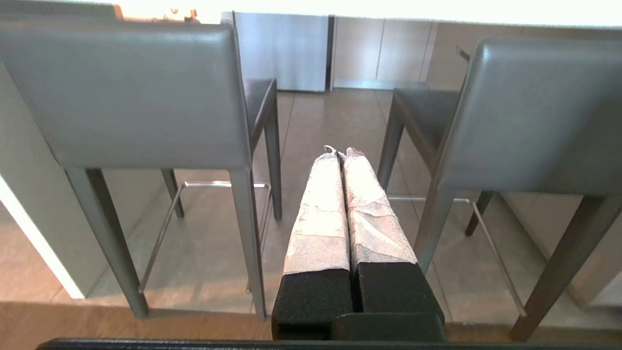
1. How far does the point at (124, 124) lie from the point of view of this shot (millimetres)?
~533 millimetres
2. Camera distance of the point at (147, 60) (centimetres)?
~47.1 centimetres
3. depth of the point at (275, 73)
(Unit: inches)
~88.1 inches
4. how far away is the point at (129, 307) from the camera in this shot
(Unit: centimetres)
~91.7 centimetres
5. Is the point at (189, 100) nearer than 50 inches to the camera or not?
yep
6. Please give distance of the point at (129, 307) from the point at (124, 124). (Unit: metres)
~0.651 metres
